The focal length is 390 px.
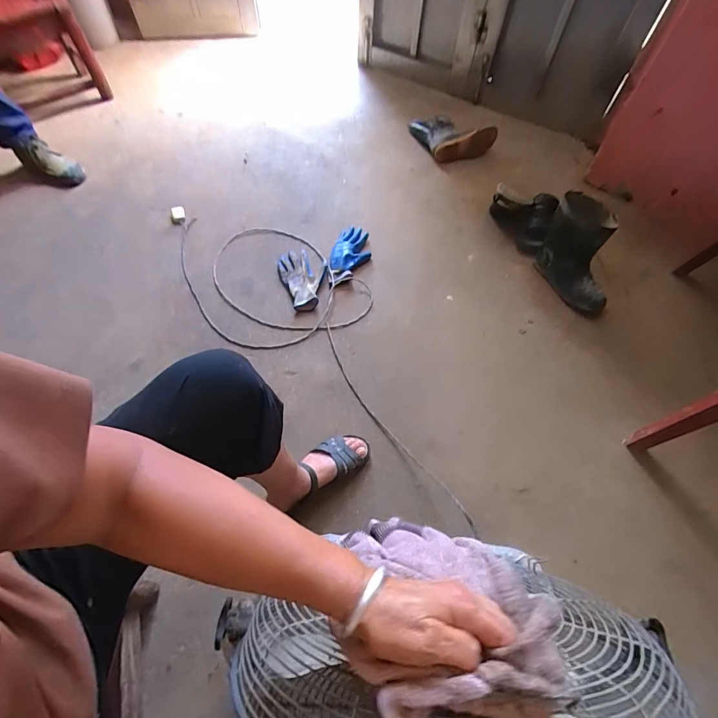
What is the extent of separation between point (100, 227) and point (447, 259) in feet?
3.43

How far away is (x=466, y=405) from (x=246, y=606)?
2.050ft

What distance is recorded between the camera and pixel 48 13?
1.13 metres

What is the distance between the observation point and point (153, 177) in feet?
3.89

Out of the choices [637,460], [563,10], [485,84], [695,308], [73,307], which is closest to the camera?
[637,460]

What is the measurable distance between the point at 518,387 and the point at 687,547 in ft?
1.52

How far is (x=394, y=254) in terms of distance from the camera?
4.008ft

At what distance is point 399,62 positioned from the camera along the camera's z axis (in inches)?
78.75

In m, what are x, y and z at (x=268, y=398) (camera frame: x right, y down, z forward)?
(-0.124, 0.053, 0.528)

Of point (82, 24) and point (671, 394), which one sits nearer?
point (671, 394)

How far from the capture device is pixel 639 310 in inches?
45.32

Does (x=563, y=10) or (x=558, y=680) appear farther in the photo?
(x=563, y=10)

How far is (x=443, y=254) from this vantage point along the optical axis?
1223 mm

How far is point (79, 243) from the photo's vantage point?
43.16 inches

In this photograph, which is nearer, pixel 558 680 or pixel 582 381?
pixel 558 680

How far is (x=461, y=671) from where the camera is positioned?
0.899 feet

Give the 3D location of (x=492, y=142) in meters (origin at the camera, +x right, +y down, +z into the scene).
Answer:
(0.523, -0.845, 1.509)

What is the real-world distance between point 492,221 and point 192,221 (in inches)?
38.39

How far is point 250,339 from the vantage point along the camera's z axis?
1027 millimetres

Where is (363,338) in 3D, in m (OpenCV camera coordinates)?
(0.011, -0.055, 1.055)

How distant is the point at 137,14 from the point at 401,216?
132.8cm

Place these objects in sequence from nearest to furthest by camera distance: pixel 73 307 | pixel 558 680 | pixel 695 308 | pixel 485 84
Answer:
1. pixel 558 680
2. pixel 73 307
3. pixel 695 308
4. pixel 485 84

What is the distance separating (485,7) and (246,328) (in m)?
1.57
